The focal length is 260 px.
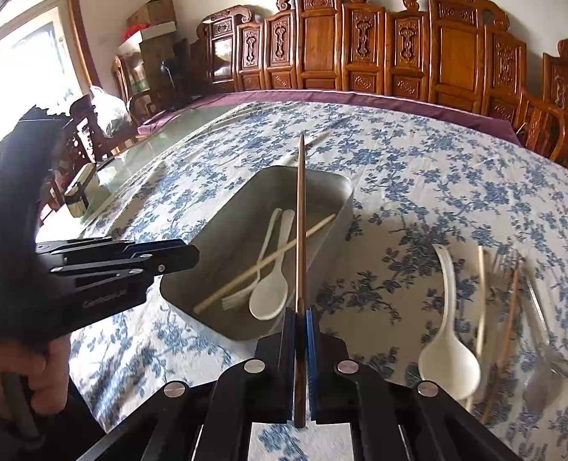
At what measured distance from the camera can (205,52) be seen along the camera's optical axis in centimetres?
146.8

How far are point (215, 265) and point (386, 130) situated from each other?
0.43 meters

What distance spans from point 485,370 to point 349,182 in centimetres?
23.2

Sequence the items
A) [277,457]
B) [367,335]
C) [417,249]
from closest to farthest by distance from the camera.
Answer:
[277,457]
[367,335]
[417,249]

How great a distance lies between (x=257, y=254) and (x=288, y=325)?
0.19 meters

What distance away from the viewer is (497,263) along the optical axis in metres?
0.22

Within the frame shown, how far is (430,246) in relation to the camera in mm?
252

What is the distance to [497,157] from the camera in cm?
37.5

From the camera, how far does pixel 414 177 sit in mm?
348

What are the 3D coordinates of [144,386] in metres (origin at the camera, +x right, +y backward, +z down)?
(-0.139, -0.187, 0.146)

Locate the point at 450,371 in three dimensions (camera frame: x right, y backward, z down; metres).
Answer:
(0.137, -0.155, 0.114)

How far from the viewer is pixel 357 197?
33.2 cm

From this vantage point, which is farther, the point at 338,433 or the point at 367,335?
the point at 367,335

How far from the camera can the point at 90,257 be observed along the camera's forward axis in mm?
152

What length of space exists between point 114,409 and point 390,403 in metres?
0.27

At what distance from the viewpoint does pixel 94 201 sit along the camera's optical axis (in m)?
0.51

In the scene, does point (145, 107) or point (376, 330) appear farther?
point (145, 107)
